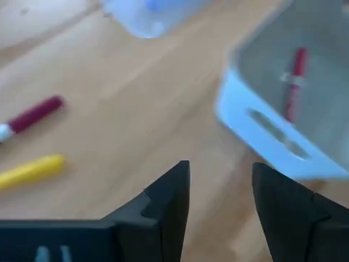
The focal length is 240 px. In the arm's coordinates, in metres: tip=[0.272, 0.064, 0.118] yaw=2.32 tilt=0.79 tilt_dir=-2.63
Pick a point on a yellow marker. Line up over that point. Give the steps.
Yellow marker: at (17, 175)
Spot straight below the gripper: (187, 204)
Offset right in the image ≈ -0.139 m
Offset up in the image ≈ 0.018 m
Image right, in the arm's axes = (cos(yaw), sin(yaw)) = (cos(2.32), sin(2.32)) = (-0.681, 0.732)
Image up, in the arm's axes = (-sin(yaw), cos(yaw)) = (-0.732, -0.681)
Move = offset right · image right + offset up · image up = -0.139 · (-0.681, 0.732) + 0.018 · (-0.732, -0.681) = (0.081, -0.114) m
New position = tip + move = (0.272, 0.064) + (0.081, -0.114) = (0.353, -0.050) m
Length of the move = √(0.081² + (-0.114)²) = 0.140 m
Lined up before the move (within 0.02 m)? 0.140 ≥ 0.02, so no
